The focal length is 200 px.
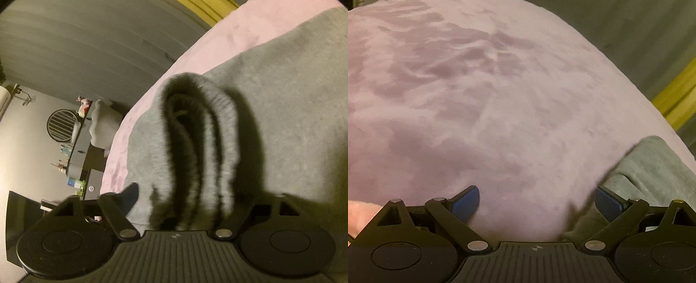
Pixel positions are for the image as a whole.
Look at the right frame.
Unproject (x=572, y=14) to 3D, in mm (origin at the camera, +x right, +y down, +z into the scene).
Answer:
(325, -857, 1123)

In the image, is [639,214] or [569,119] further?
[569,119]

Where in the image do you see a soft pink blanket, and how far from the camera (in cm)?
[488, 102], 21.2 cm

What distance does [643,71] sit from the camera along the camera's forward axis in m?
0.991

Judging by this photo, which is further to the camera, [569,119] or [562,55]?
[562,55]

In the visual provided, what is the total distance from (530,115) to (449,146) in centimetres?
10.1

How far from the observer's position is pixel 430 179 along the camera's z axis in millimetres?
144

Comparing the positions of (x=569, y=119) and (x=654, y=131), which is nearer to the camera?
(x=569, y=119)

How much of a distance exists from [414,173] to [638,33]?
1.266 metres

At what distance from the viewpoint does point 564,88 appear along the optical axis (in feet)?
0.930

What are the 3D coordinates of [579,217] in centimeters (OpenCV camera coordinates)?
(5.3, 7.3, 17.5)

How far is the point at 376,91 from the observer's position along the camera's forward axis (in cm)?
16.3

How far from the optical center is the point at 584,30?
3.700 ft

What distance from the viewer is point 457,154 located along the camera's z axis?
164 millimetres

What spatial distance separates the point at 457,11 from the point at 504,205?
348 mm

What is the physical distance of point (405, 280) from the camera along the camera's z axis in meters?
0.041

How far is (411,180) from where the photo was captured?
137 millimetres

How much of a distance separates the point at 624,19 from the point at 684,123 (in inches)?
28.90
